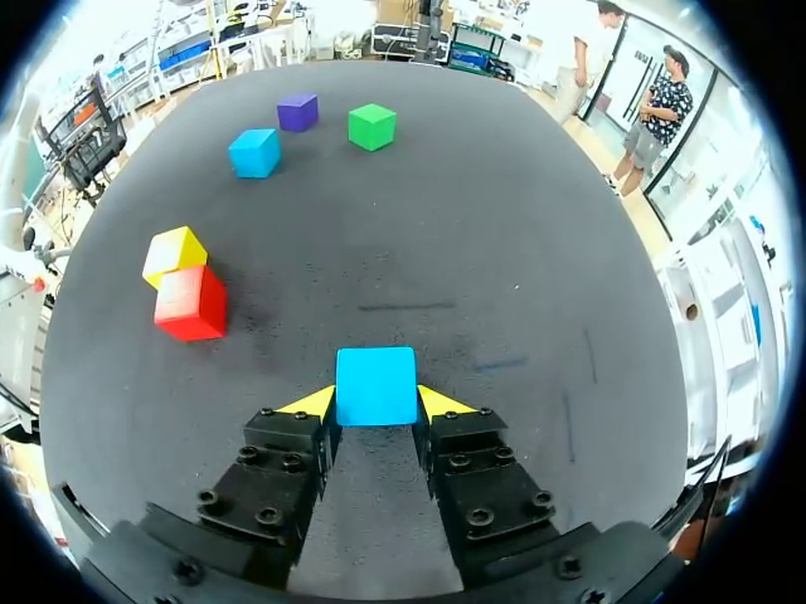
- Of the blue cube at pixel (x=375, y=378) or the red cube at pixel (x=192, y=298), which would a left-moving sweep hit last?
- The red cube.
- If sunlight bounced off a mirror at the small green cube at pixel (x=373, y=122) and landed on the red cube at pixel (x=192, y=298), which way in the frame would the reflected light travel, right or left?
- Left.
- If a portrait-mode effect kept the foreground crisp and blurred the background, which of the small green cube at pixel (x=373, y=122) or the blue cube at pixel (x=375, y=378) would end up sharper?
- The blue cube.
